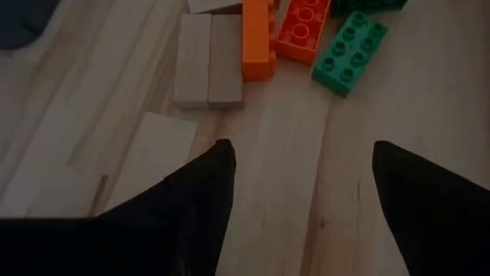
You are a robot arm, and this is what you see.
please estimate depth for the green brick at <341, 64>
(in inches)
9.4 inches.
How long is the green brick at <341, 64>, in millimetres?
65 millimetres.
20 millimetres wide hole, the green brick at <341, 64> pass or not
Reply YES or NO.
NO.
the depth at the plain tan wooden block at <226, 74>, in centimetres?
23.7 centimetres.
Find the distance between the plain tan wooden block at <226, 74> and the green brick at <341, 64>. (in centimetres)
8.7 centimetres.
